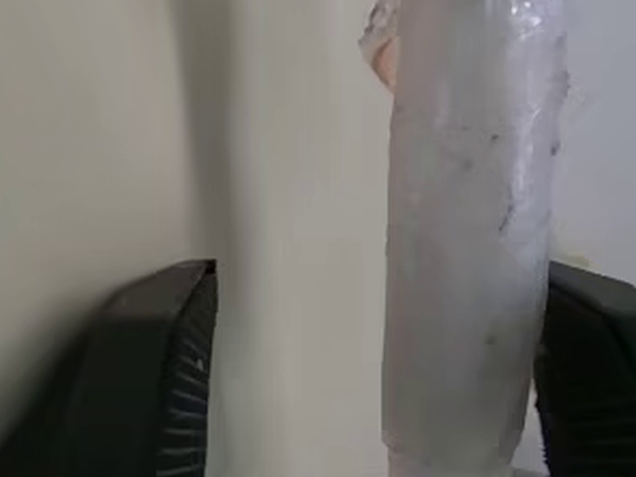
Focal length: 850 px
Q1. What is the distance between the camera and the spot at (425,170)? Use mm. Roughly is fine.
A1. 82mm

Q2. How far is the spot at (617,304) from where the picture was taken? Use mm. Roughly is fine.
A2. 82mm

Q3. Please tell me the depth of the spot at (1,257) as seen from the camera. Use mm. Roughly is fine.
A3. 75mm

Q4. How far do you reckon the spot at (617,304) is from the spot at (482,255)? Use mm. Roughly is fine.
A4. 14mm

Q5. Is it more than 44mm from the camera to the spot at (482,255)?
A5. yes

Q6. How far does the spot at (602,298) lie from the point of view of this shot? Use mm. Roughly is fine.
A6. 83mm

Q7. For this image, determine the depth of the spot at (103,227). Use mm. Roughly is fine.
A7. 90mm

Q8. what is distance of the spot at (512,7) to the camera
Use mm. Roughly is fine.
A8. 82mm

